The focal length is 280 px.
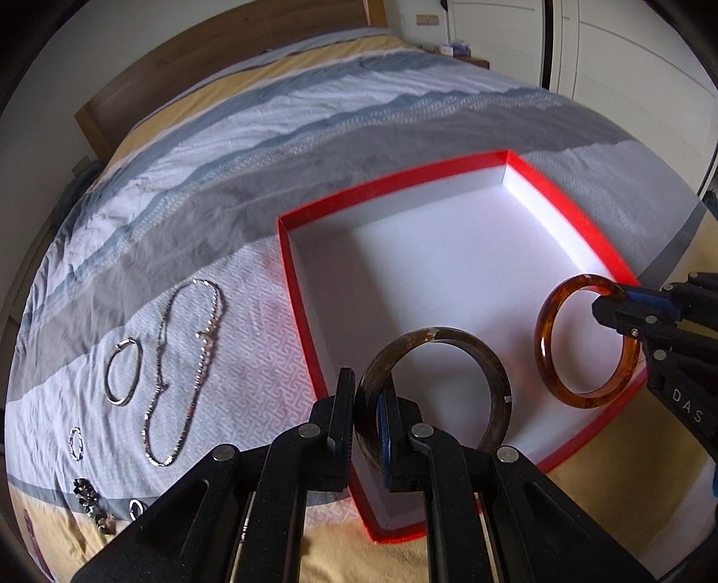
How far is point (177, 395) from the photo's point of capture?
0.164m

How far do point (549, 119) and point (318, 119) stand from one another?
39.3cm

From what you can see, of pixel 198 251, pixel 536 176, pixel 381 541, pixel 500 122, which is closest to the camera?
pixel 381 541

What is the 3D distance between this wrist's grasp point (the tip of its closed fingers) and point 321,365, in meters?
0.030

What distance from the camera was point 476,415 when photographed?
0.137m

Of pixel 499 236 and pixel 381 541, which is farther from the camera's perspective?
pixel 499 236

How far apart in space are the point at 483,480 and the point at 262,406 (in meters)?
0.134

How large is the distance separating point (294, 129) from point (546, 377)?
18.04 inches

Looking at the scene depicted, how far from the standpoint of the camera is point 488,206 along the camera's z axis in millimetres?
210

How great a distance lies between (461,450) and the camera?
69 millimetres

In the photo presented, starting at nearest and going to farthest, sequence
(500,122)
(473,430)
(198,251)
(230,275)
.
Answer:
(473,430)
(230,275)
(198,251)
(500,122)

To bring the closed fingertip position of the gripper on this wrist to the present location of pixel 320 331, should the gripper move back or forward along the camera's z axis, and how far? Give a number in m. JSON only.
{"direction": "forward", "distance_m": 0.045}

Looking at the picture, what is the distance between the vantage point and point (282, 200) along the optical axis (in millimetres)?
252

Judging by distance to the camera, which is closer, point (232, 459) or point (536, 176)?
point (232, 459)

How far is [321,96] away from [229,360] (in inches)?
22.55

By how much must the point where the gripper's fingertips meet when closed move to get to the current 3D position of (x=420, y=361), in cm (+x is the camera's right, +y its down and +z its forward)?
(3.3, -0.1, 2.8)

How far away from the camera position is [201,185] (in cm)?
31.7

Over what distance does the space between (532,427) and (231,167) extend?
44.3 cm

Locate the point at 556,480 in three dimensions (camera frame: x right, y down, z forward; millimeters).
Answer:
(109, 100, 105)

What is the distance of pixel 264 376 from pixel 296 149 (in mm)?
300

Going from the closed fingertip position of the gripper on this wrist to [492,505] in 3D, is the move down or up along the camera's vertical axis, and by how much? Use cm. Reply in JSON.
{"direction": "down", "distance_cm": 2.1}

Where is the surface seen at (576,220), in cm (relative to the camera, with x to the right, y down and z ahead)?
(15.3, -6.1, 15.0)

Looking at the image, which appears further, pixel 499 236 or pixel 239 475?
pixel 499 236

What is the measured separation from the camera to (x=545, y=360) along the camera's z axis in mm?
117

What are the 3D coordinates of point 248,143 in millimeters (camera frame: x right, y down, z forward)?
(-195, -270, 374)

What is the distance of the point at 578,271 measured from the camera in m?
0.165

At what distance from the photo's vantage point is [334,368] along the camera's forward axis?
0.163 meters
